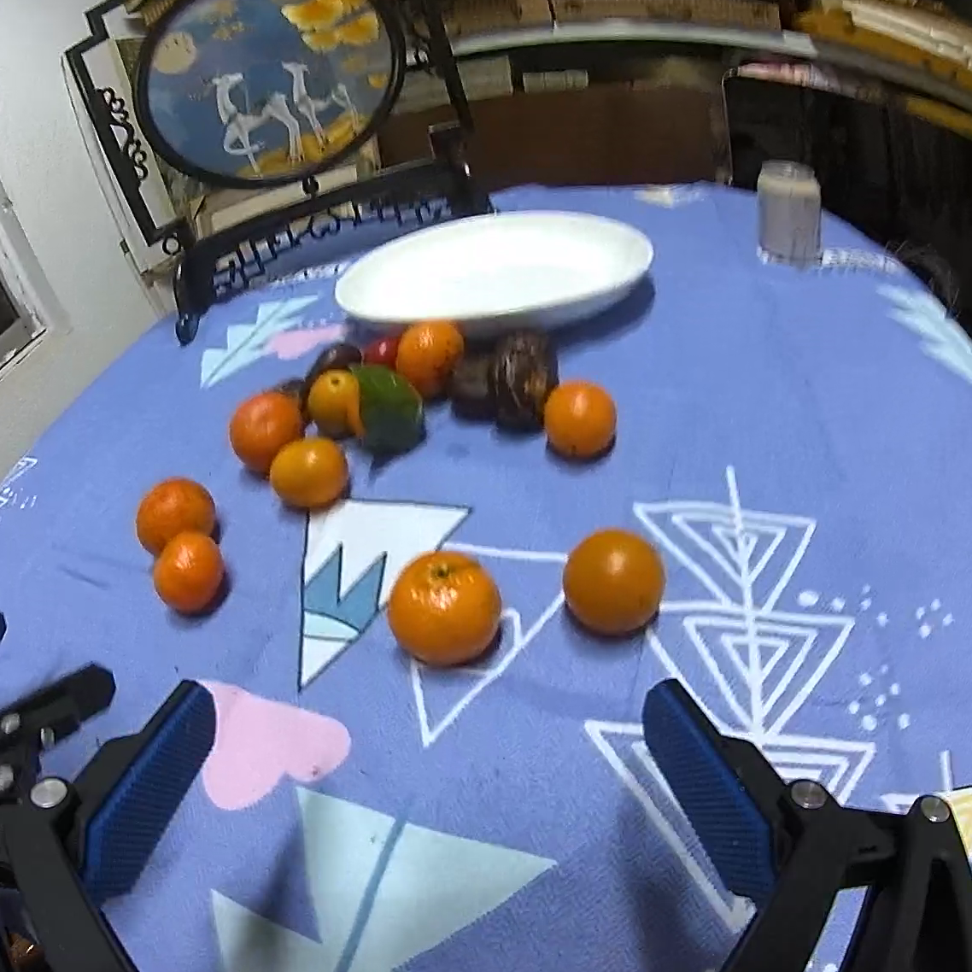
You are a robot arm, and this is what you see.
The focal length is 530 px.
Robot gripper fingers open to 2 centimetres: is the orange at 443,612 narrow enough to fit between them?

no

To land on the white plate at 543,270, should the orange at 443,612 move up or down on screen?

up

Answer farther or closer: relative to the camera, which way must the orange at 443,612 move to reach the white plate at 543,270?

farther

